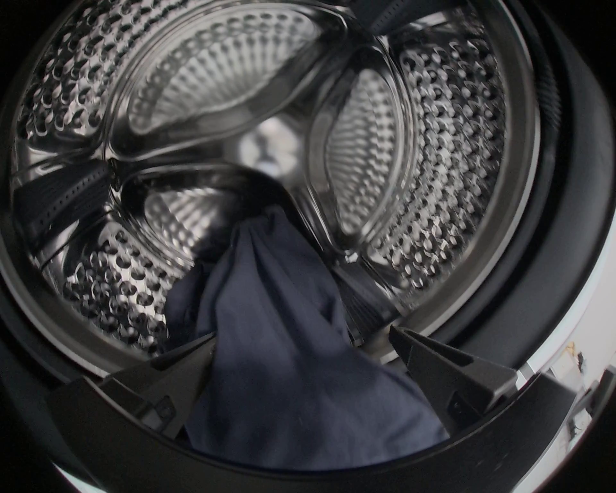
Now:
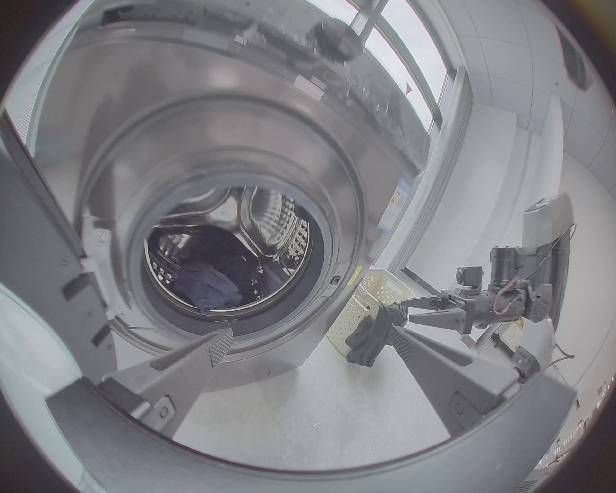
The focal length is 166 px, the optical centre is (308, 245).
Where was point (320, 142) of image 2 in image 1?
out of view
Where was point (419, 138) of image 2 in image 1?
out of view
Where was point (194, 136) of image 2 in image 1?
out of view
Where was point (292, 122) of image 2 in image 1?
out of view
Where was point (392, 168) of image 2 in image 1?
out of view
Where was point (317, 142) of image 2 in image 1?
out of view
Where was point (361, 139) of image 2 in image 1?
out of view
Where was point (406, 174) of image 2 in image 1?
out of view
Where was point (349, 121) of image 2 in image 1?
out of view
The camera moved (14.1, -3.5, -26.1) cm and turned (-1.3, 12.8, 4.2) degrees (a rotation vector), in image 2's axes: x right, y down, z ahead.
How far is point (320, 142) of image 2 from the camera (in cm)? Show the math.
Match in image 1: out of view, so can't triangulate
Depth ≈ 17.4 cm
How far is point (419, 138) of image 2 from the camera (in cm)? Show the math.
Match in image 1: out of view, so can't triangulate
Depth ≈ 24.3 cm
